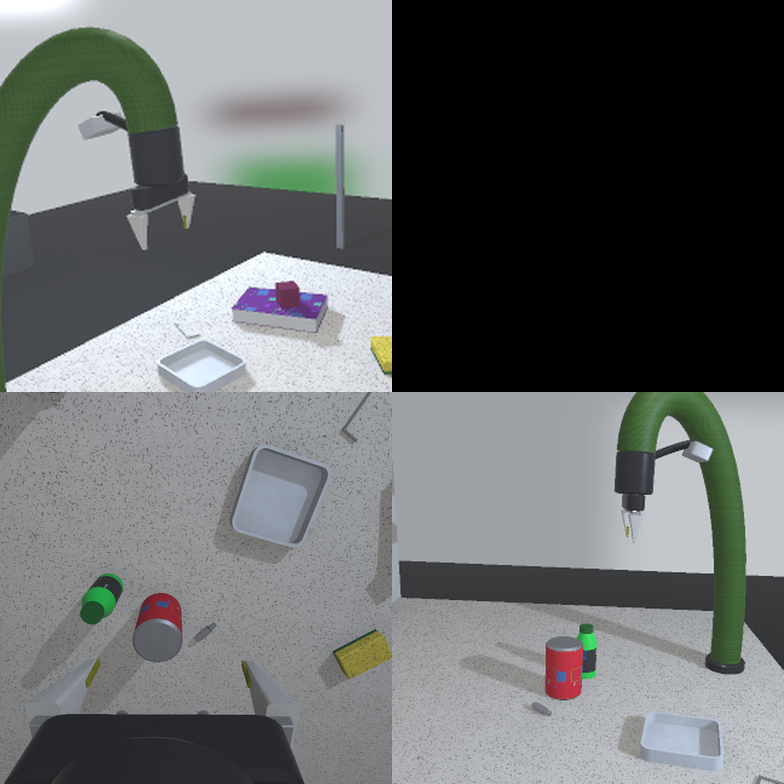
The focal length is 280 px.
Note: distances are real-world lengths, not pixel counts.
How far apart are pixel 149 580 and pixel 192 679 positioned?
22.8 centimetres

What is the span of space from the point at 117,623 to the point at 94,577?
0.314 feet

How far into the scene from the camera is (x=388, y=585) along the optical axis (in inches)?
20.75

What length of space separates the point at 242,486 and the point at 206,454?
74 millimetres

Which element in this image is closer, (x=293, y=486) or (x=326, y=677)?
(x=293, y=486)

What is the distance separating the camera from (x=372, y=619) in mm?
551

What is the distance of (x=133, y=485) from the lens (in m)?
0.44

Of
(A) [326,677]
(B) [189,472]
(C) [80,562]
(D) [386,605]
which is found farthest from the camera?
(A) [326,677]

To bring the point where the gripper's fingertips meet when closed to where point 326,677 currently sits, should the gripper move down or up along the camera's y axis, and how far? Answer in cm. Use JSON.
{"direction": "down", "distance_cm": 14.4}

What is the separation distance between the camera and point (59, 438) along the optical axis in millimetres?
406

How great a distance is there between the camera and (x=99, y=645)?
53.0 centimetres

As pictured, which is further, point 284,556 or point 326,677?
point 326,677

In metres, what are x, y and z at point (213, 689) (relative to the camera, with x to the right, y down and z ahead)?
(0.036, 0.213, 0.585)

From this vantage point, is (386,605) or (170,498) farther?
(386,605)

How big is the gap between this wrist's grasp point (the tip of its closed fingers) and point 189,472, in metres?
0.34

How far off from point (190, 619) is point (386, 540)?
1.239ft

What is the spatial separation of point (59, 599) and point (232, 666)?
35.3 cm

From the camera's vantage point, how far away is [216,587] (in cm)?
50.5

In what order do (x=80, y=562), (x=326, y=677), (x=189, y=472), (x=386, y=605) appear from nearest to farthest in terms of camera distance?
1. (x=189, y=472)
2. (x=80, y=562)
3. (x=386, y=605)
4. (x=326, y=677)

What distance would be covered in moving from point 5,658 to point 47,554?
0.751ft

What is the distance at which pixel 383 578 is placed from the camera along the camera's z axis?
20.52 inches

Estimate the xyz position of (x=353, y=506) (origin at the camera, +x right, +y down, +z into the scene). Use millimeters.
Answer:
(266, -137, 470)

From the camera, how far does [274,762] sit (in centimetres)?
9.5

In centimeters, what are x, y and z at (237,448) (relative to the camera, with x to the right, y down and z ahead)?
(6.3, -21.3, 42.7)

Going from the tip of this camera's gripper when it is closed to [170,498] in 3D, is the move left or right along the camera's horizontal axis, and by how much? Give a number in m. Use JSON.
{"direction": "left", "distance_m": 0.025}

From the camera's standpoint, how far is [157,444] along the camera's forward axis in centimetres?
41.8

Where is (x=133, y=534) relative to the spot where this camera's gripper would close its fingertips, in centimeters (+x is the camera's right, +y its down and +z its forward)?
(-8.8, -13.5, 28.9)
